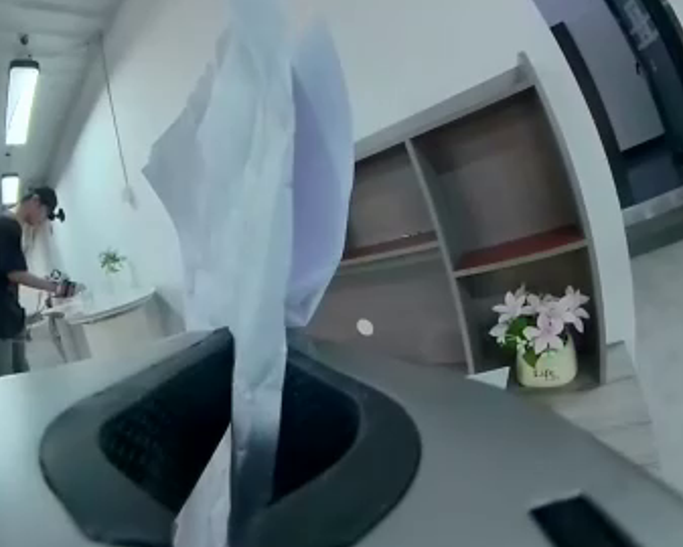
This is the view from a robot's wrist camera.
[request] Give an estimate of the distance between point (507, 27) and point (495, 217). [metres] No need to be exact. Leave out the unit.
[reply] 0.40
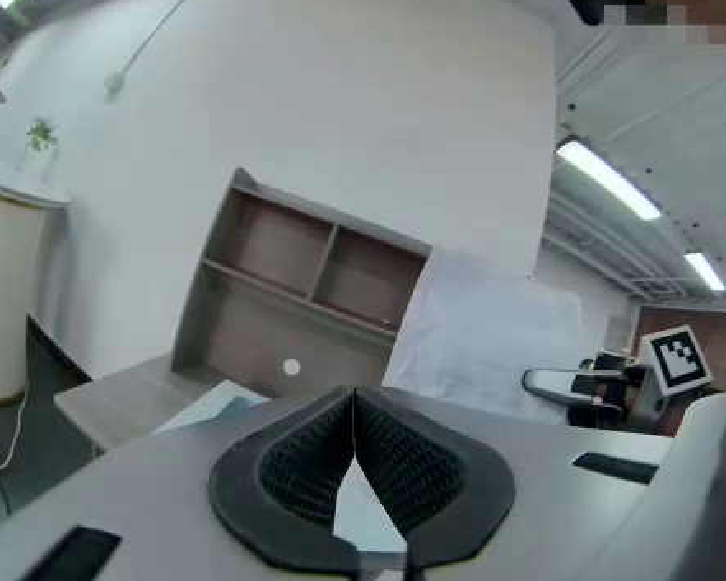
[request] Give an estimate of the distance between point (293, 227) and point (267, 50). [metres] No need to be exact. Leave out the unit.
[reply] 0.77
